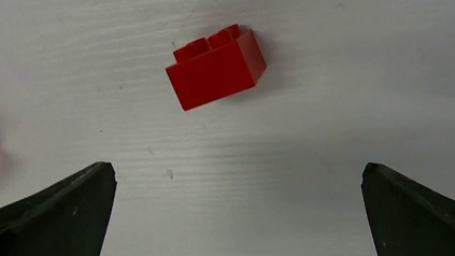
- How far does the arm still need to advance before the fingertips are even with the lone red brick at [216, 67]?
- 1.5 in more.
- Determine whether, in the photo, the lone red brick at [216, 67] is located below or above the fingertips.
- The lone red brick at [216, 67] appears above the fingertips in the photo.
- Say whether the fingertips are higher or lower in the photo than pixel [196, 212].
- The fingertips are higher in the photo.
